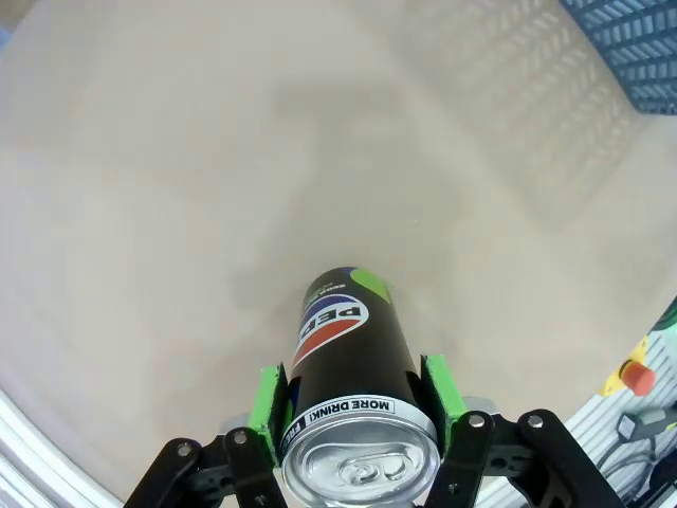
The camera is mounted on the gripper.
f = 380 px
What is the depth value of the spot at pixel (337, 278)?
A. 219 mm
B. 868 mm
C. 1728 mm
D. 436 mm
A. 219 mm
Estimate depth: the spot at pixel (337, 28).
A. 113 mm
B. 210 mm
B. 210 mm
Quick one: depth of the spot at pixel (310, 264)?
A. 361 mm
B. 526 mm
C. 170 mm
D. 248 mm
D. 248 mm
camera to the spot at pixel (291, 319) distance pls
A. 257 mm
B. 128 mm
A. 257 mm
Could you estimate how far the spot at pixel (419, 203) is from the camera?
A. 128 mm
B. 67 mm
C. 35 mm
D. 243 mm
D. 243 mm
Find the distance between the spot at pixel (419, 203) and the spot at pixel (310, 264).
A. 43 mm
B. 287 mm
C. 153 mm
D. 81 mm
D. 81 mm
